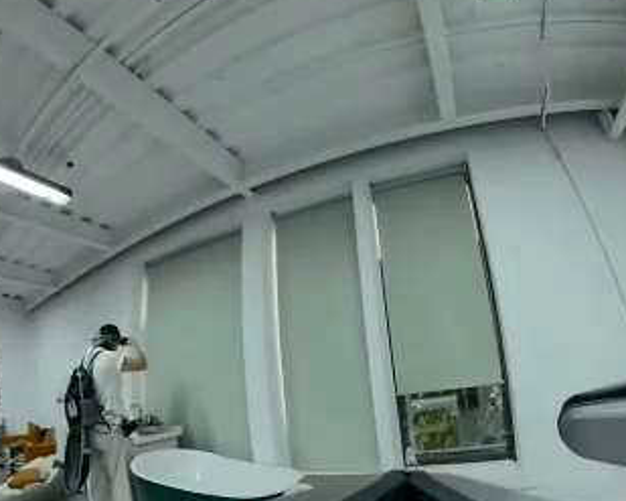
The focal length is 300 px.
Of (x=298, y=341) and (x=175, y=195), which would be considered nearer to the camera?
(x=298, y=341)

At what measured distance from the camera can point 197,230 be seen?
2991mm

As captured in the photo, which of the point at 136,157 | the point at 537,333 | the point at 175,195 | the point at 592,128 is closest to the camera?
the point at 537,333

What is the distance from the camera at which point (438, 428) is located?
5.480 feet

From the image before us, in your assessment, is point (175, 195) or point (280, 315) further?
point (175, 195)

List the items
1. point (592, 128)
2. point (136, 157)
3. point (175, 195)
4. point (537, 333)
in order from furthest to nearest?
point (175, 195) > point (136, 157) > point (592, 128) > point (537, 333)

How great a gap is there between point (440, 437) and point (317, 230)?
181.0cm

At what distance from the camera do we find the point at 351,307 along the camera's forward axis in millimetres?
2133

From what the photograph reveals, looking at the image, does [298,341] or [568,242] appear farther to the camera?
[298,341]

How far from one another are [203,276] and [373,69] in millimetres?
2206

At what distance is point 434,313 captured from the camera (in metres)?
1.859

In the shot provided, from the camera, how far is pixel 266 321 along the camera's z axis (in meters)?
2.316

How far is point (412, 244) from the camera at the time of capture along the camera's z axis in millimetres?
2106

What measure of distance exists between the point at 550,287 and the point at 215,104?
7.941 ft

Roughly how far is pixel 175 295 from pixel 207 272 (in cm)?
47.0

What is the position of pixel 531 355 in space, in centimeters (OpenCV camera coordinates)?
(122.0, 55.9, 135.8)

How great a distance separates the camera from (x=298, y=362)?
219.1 cm

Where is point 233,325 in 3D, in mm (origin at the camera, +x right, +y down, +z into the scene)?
(-675, 602, 2561)

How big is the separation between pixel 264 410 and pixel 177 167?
2.043m

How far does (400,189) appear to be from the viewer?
2310mm

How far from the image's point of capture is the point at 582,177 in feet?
5.069

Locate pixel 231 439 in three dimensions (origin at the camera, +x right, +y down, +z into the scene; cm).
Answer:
(-72.8, 146.4, 221.3)

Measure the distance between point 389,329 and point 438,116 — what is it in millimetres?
1500
